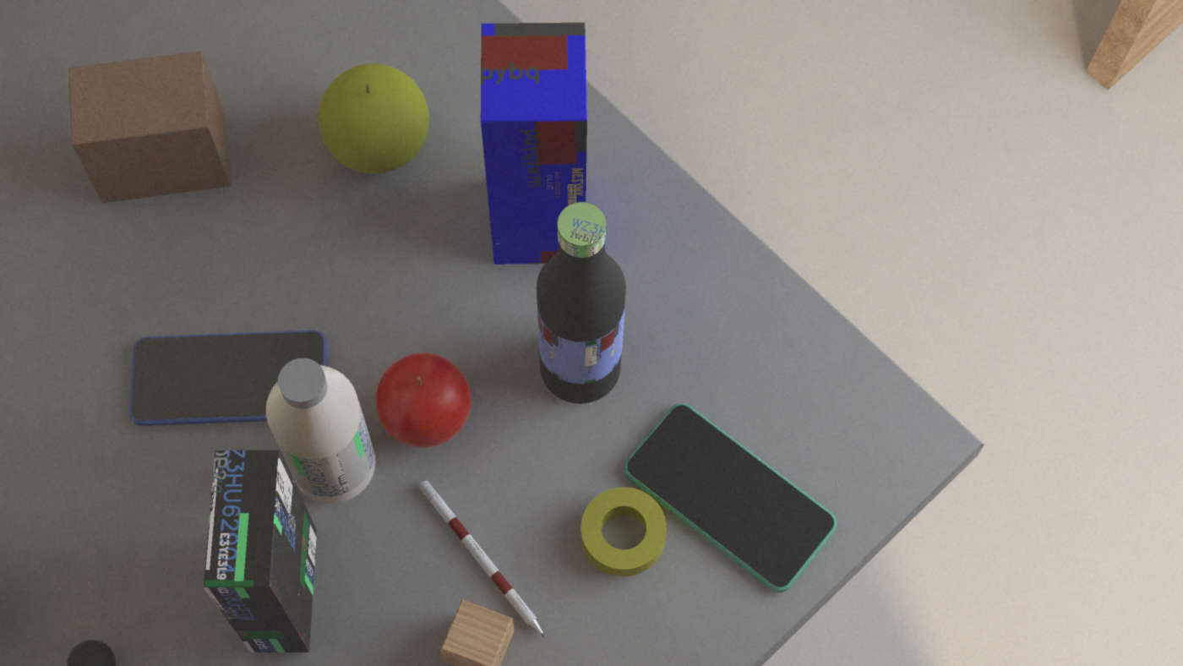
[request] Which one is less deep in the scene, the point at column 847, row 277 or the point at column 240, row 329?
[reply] point at column 240, row 329
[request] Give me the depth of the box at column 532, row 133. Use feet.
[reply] 3.8
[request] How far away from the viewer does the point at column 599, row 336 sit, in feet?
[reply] 3.9
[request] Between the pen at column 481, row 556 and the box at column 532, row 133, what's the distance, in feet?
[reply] 1.0
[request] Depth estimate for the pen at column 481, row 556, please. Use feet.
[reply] 4.0
